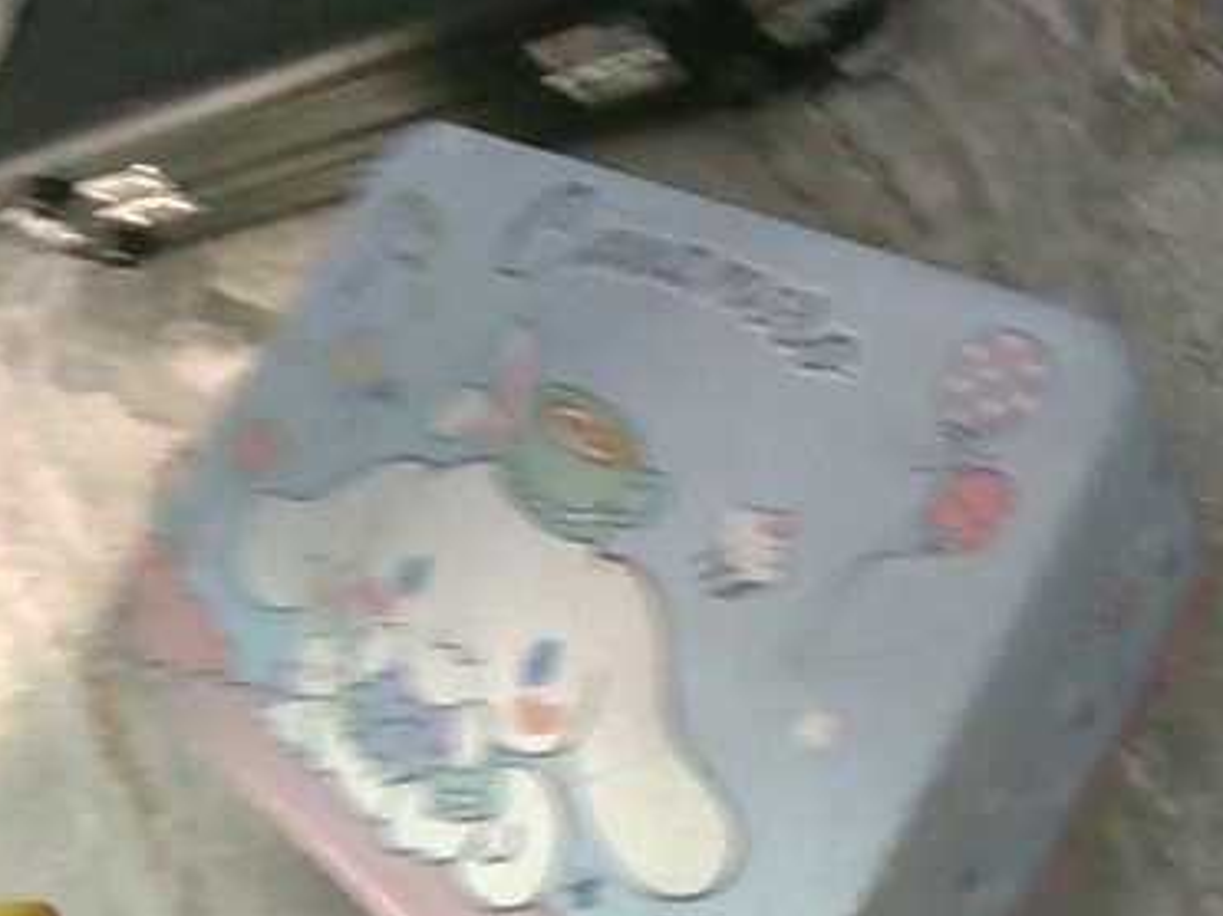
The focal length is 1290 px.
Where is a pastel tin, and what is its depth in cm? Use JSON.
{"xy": [667, 578], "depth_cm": 19.9}
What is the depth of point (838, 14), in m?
0.293
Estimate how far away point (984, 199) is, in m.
0.290
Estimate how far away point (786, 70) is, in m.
0.312
